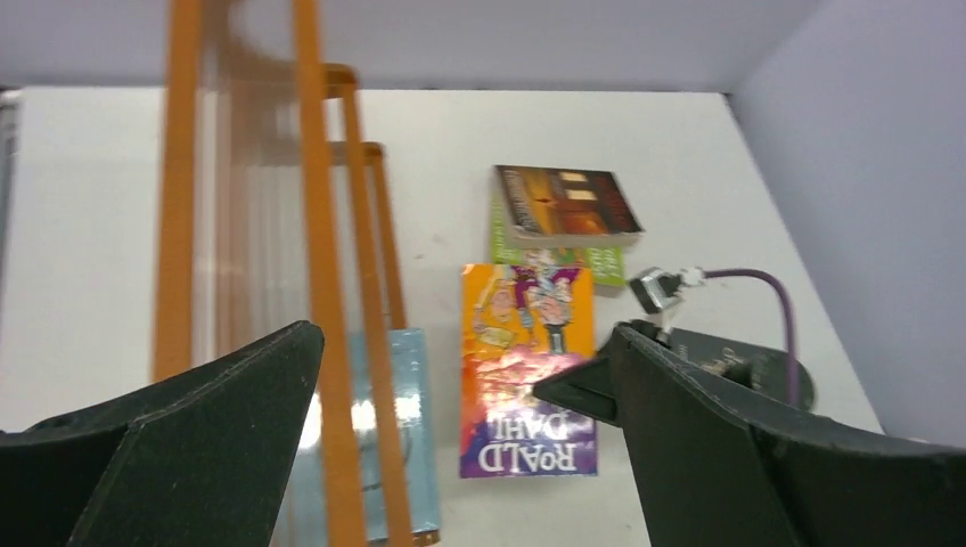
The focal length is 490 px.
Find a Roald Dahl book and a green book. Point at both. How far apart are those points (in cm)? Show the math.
Roald Dahl book: at (527, 302), depth ≈ 47.2 cm
Green book: at (602, 259), depth ≈ 69.6 cm
Difference across the image ≈ 13.6 cm
Depth difference = 69.6 − 47.2 = 22.4 cm
Straight-line distance = √(difference across the image² + depth difference²) = √(13.6² + 22.4²) = 26.2 cm
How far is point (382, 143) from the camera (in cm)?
68.3
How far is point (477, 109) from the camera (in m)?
0.78
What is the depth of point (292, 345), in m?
0.13
